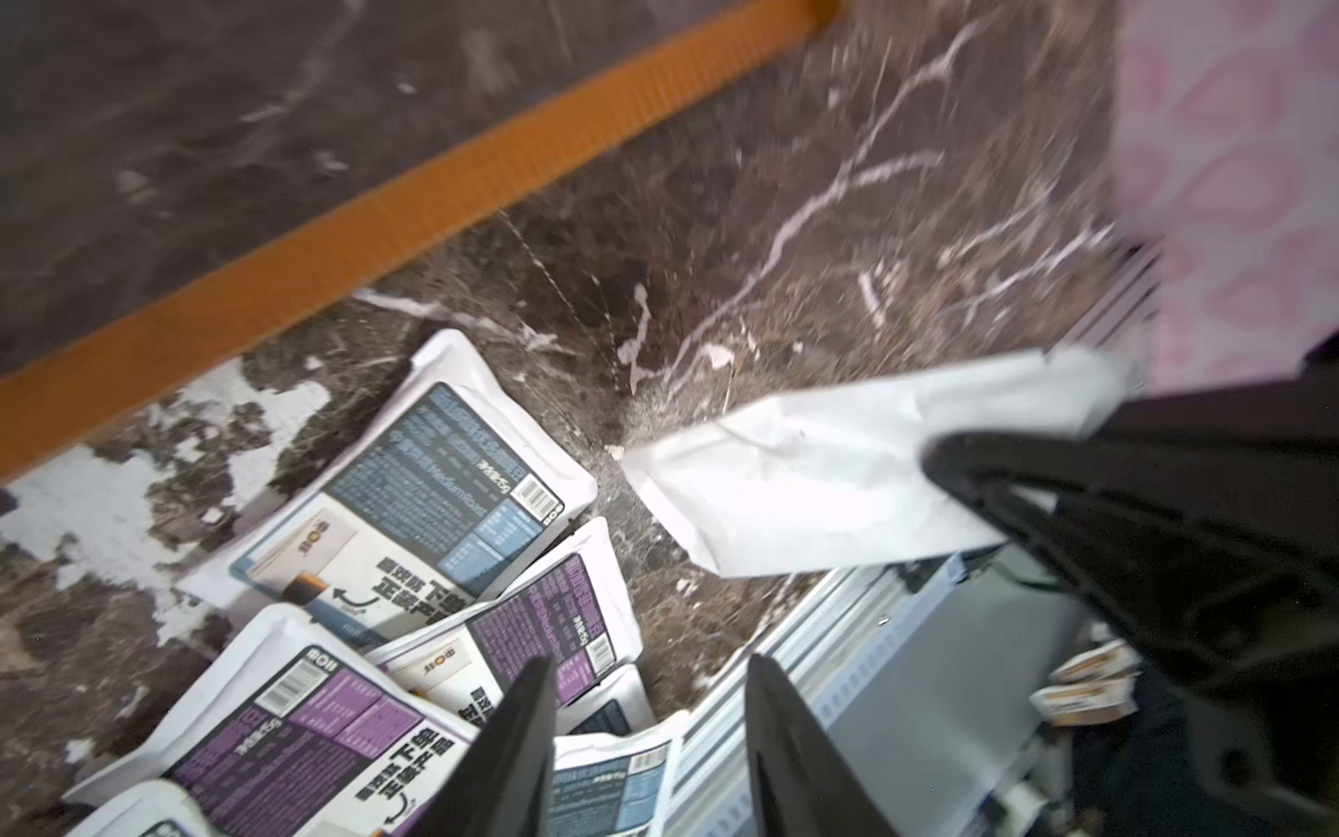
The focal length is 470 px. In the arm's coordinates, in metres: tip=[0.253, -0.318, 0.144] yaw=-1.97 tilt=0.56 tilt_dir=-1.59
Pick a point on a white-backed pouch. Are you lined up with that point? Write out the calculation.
White-backed pouch: pixel (434, 510)
Where the gripper would land: (510, 478)
Gap right in the picture ~ -0.030 m
Gap up in the picture ~ -0.007 m
Picture right, in the arm's axes = (cos(yaw), sin(yaw)) = (cos(-1.97), sin(-1.97)) = (-0.389, -0.921)
Picture up, in the arm's axes = (-sin(yaw), cos(yaw)) = (0.921, -0.389)
Move = gap right * picture right + gap up * picture up = -0.030 * (-0.389, -0.921) + (-0.007) * (0.921, -0.389) = (0.005, 0.030) m
Target = tip + move = (0.253, -0.318) + (0.005, 0.030) = (0.258, -0.288) m
Distance to move = sqrt(0.005**2 + 0.030**2) = 0.030 m
Lined up (within 0.02 m)? 0.030 >= 0.02, so no
